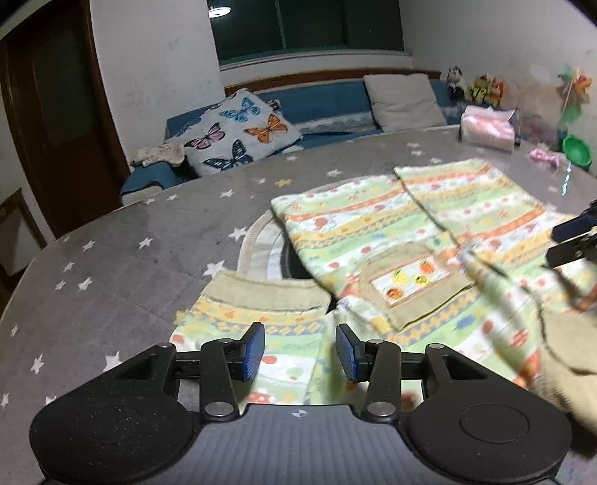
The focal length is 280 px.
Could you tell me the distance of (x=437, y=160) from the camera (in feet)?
1.301

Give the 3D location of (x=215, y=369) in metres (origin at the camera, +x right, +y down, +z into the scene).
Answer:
(-0.027, 0.034, 0.081)

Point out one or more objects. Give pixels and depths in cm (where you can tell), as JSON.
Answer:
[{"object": "green bowl", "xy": [577, 149]}, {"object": "beige-cuffed sleeve", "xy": [261, 299], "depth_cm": 21.8}]

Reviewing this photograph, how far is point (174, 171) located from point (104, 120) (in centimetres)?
82.1

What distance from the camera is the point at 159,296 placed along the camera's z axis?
23.6cm

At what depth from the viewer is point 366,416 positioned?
0.195 ft

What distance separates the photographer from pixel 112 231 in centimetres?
36.9

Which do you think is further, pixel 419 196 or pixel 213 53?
pixel 213 53

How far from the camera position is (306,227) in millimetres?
283

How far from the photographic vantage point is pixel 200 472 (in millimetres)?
38

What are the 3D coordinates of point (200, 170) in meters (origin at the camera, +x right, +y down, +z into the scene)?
(-0.488, -0.453, 1.258)

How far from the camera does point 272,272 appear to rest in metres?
0.243

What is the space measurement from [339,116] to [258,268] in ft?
5.882

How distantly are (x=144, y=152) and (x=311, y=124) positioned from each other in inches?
41.45

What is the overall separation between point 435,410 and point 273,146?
1.454 meters

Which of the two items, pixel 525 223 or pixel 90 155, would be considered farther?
pixel 90 155

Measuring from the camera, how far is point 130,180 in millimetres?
1022

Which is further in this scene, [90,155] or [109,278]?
[90,155]
